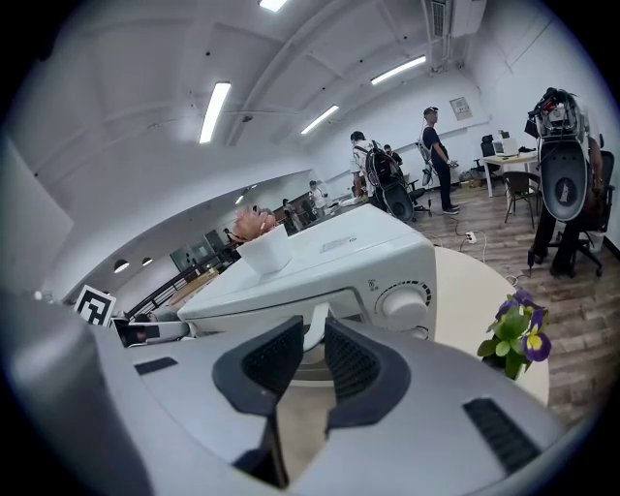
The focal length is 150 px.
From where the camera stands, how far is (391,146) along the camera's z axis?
10.896ft

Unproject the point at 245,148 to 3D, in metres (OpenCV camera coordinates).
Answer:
(-1.853, -2.668, 3.360)

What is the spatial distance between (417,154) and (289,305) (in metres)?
4.778

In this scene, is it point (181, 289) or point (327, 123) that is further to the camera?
point (327, 123)

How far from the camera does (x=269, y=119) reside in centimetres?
289.0

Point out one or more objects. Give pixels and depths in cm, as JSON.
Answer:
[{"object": "door", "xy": [271, 309], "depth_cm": 14.5}]

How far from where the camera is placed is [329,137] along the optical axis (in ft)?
13.476

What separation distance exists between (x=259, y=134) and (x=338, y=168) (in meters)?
2.662

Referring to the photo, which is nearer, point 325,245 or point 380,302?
point 380,302

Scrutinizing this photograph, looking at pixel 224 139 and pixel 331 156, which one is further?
pixel 331 156

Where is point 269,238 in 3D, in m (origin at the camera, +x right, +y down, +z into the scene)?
(-0.048, -0.008, 0.157)

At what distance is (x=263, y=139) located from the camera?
365.4cm

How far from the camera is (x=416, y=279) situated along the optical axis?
105 mm

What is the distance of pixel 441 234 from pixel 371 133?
351.5cm

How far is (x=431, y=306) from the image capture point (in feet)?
0.368

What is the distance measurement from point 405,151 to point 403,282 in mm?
4754

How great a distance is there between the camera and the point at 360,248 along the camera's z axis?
0.133m

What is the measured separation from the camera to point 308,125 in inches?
122.32
